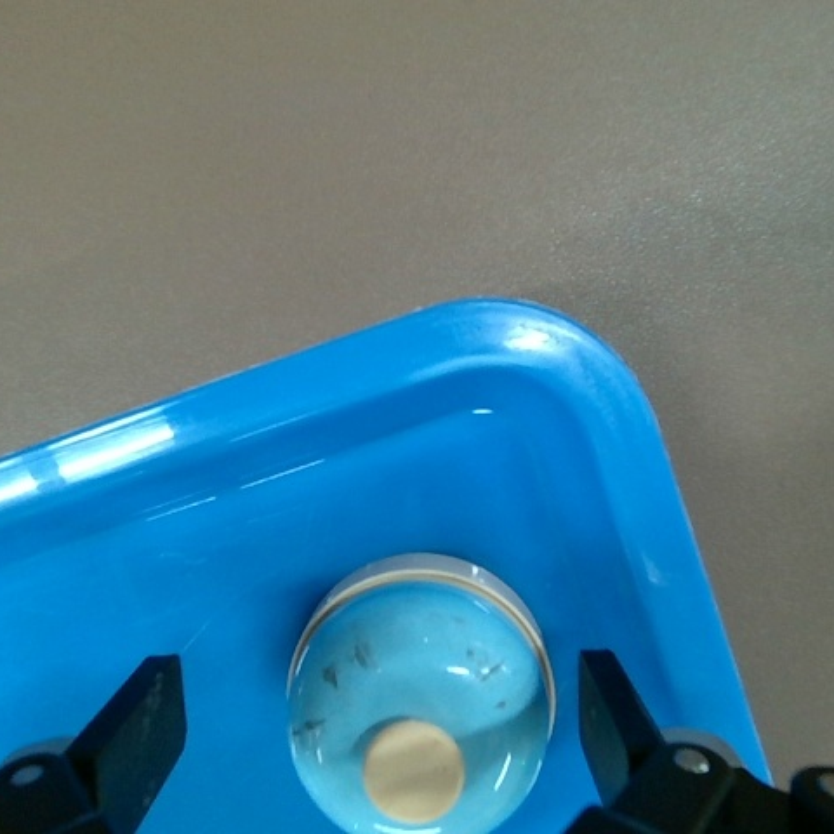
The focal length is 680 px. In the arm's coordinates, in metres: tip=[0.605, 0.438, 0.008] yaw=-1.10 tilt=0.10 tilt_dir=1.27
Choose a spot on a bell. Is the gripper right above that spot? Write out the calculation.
Bell: at (421, 687)
Spot straight below the gripper: (380, 664)
Offset right in the picture ≈ 0.012 m
Offset up in the picture ≈ 0.006 m, after correcting for the viewing angle (in raw pixels, the point is below the landing spot)
Picture right, in the arm's axes = (cos(yaw), sin(yaw)) = (cos(-1.10), sin(-1.10)) = (0.454, -0.891)
Picture up, in the arm's axes = (-sin(yaw), cos(yaw)) = (0.891, 0.454)
Move = offset right × picture right + offset up × picture up = 0.012 × (0.454, -0.891) + 0.006 × (0.891, 0.454) = (0.011, -0.008) m
Goal = tip + move = (0.605, 0.438) + (0.011, -0.008) = (0.616, 0.430) m
Length of the move = √(0.011² + (-0.008)²) = 0.014 m
Lined up (within 0.02 m)? 0.014 < 0.02, so yes
